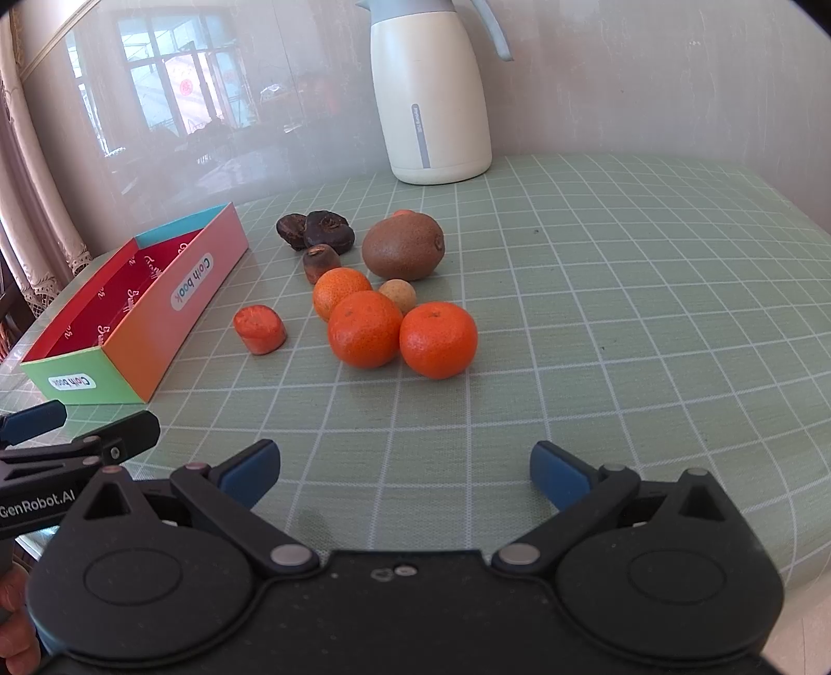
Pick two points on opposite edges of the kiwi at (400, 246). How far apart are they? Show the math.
Actual size: about 5.8 cm
Edge pixels: (362, 246), (444, 246)
Size in the image = 444 - 362 = 82 px
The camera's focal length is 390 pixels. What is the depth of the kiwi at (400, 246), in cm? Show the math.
Depth = focal length * actual size / size in the image = 390 * 5.8 / 82 = 27.6 cm
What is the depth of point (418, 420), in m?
0.186
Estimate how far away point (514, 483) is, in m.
0.151
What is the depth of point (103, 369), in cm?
20.9
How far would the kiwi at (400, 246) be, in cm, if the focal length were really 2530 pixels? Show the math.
Depth = focal length * actual size / size in the image = 2530 * 5.8 / 82 = 179.0 cm
